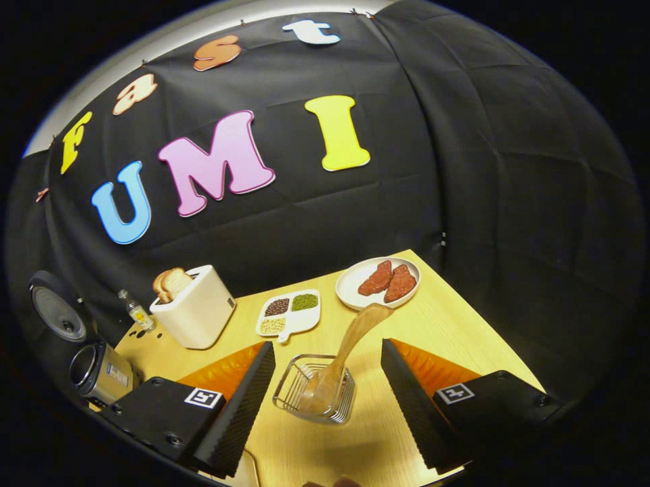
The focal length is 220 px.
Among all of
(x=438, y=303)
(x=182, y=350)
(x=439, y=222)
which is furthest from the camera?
(x=439, y=222)

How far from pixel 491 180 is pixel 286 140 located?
2.275 ft

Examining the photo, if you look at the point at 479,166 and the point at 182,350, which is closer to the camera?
the point at 182,350

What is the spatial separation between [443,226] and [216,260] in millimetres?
885

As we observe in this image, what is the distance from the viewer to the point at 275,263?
2.390 ft

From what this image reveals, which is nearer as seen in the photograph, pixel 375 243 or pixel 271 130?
pixel 271 130

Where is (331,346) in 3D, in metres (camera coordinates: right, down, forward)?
(0.012, 0.211, 0.351)

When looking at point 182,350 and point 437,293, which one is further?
point 182,350

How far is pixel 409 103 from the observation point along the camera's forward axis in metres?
0.608

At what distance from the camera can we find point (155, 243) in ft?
2.043

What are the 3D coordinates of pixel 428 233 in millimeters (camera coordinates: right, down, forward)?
(410, -49, 791)

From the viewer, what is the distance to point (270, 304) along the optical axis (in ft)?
1.741

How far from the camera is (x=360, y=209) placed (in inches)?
28.21

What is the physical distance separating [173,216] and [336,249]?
0.595 metres

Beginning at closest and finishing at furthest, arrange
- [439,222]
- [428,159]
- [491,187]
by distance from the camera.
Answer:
[491,187] < [428,159] < [439,222]

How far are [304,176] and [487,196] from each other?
0.628m

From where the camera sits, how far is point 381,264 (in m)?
0.526

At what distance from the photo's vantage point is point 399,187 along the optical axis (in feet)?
2.338

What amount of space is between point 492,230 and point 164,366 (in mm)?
1121

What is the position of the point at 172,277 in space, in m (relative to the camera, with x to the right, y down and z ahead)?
(-0.370, 0.092, 0.427)

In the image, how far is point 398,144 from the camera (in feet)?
2.167

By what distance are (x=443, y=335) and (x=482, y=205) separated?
1.886 feet

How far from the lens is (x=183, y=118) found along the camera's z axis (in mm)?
496
